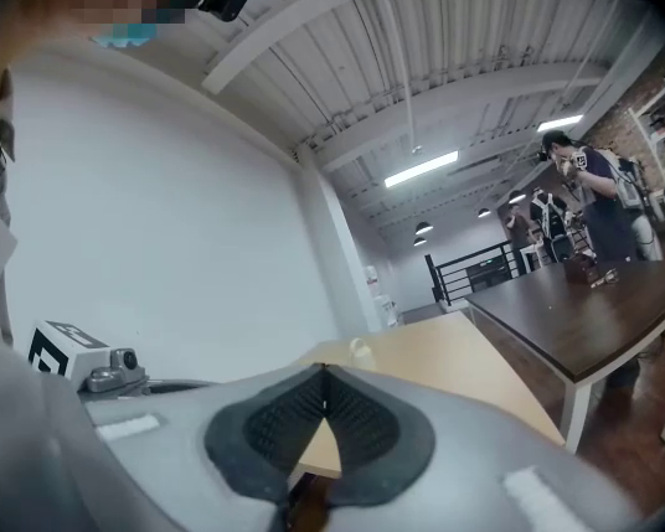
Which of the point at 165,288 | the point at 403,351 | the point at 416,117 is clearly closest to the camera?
the point at 165,288

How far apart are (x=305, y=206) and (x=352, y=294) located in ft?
3.459

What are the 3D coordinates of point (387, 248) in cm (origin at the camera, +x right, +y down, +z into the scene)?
(157.1, -49.7, 524.2)

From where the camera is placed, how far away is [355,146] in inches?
76.63

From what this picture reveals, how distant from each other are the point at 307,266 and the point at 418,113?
204.6cm

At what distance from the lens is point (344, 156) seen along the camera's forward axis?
2.049 meters

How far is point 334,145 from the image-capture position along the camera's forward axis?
2.062 m

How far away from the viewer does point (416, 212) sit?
4.592 m

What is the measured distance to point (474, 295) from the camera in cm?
117.3

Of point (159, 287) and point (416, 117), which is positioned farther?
point (416, 117)

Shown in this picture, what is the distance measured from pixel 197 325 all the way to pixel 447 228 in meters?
5.743

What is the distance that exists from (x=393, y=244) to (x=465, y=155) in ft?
9.386

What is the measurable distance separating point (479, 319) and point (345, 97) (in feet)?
7.486

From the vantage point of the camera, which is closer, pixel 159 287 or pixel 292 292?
pixel 159 287

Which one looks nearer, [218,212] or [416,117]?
[218,212]

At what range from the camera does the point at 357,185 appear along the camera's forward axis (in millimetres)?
3418

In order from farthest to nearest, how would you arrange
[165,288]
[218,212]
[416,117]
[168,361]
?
1. [416,117]
2. [218,212]
3. [165,288]
4. [168,361]

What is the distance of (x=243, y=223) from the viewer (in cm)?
108.6

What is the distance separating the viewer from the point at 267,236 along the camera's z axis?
4.128ft

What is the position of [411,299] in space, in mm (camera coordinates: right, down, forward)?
(2200, 924, 4994)

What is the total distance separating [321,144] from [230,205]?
1.680m

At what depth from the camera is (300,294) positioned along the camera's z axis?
1.374 m

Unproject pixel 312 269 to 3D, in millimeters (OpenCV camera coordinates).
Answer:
(-181, 32, 1654)
